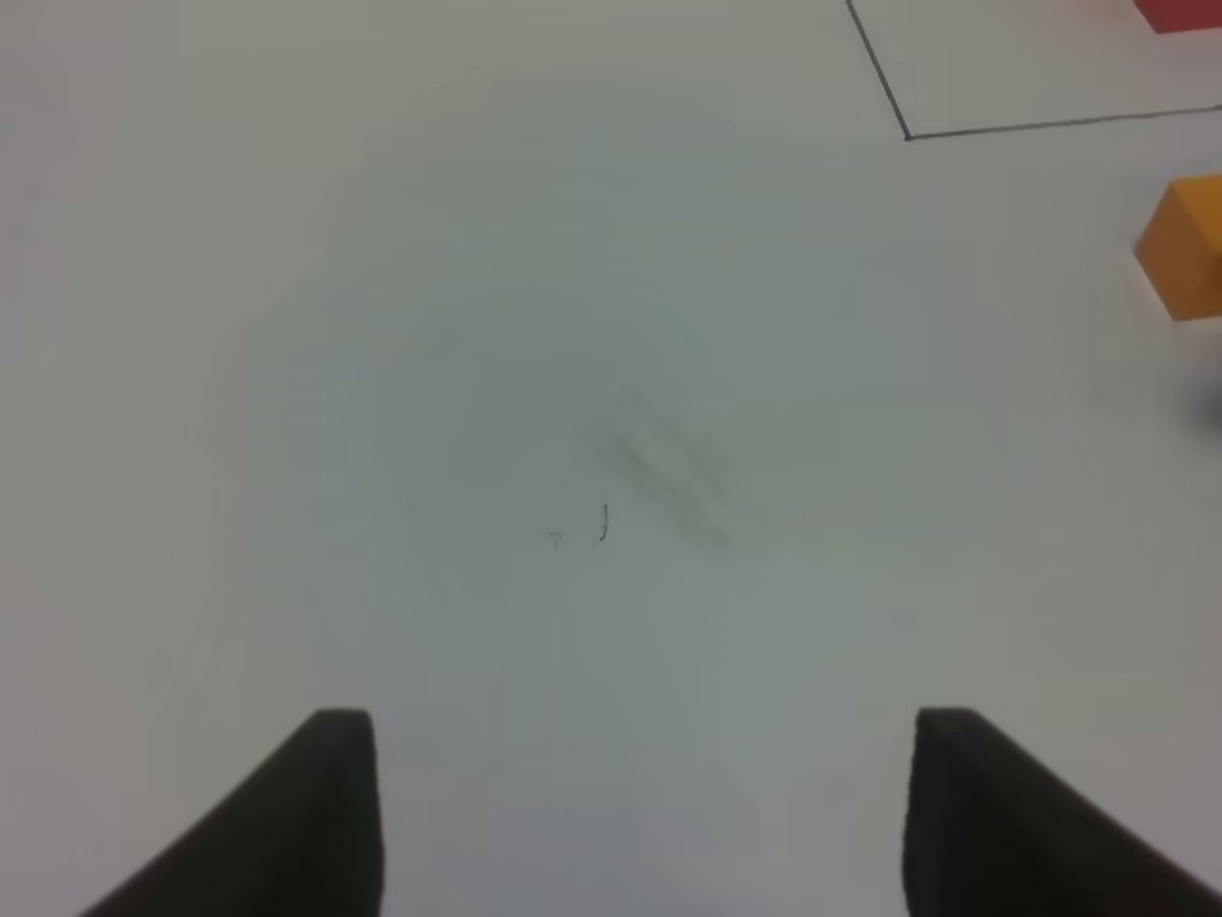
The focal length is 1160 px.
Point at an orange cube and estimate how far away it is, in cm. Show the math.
Position in the image: (1188, 245)
Endpoints: (1178, 180), (1178, 319)
Span in pixels = 319 - 180 = 139 px
Physical span ~ 5.0 cm
Depth = focal length * physical span / span in pixels = 1160 * 5.0 / 139 = 41.7 cm
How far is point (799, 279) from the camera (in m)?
0.443
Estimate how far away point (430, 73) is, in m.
0.517
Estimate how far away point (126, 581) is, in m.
0.375
